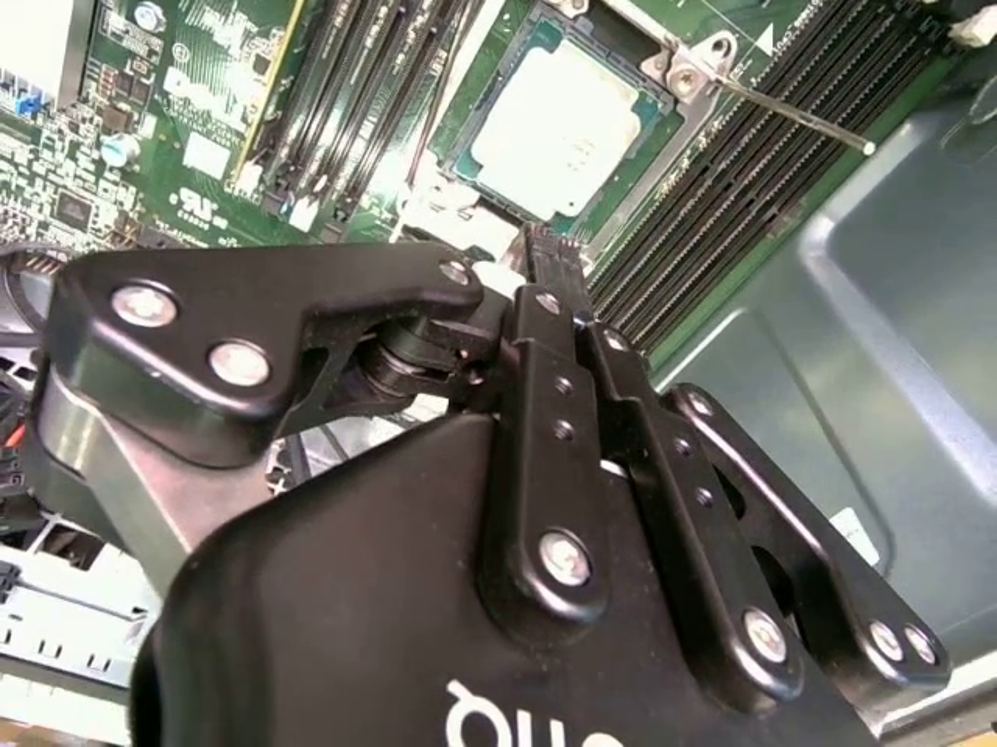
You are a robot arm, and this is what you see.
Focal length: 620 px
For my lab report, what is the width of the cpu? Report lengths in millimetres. ~43 mm
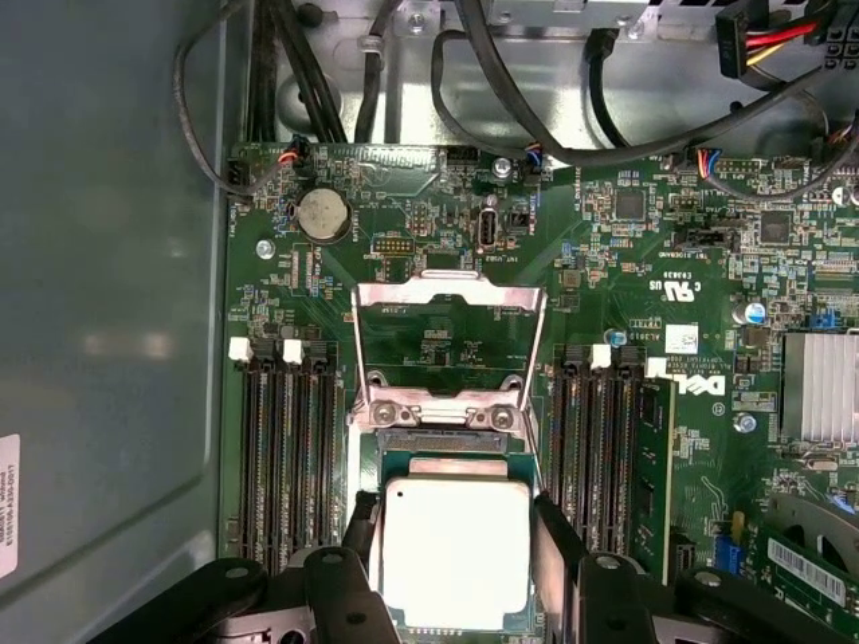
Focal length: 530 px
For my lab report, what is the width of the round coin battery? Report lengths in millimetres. ~24 mm
